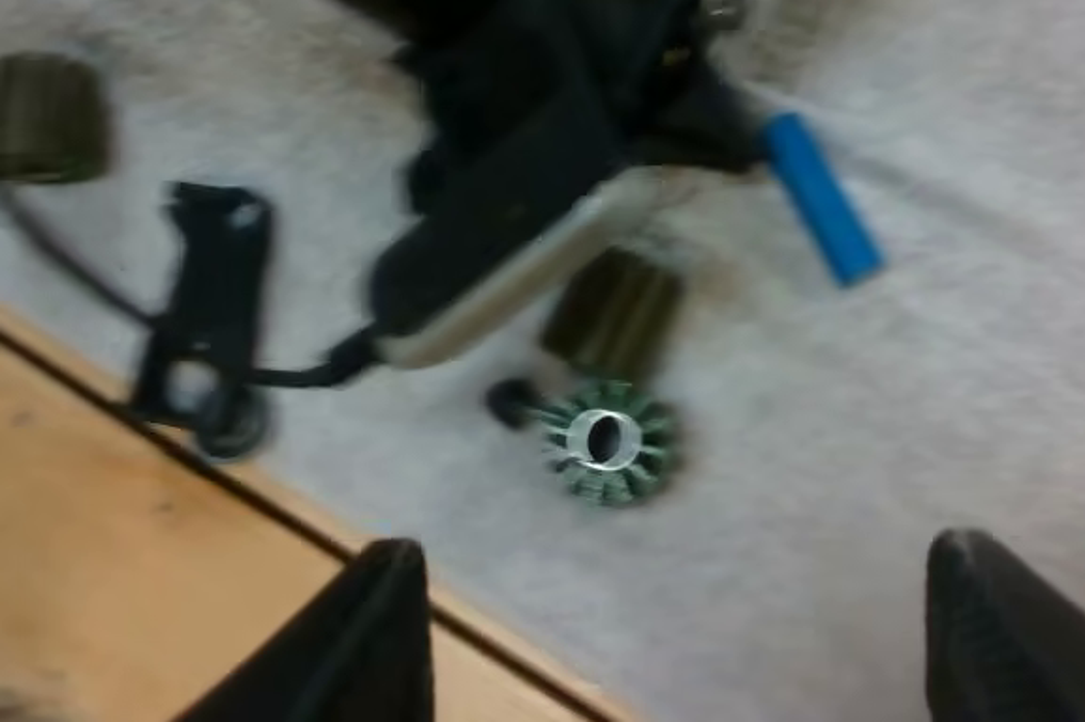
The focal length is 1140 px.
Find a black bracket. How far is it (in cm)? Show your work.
Position in the image: (207, 331)
Edges: (198, 444), (203, 186)
Size in pixels = √((203 - 198)² + (444 - 186)²) = 258 px
Real size ≈ 9.7 cm
Depth = focal length · real size / size in pixels = 1140 · 9.7 / 258 = 42.9 cm
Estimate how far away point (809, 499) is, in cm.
38.8
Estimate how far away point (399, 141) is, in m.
0.439
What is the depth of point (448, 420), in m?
0.412
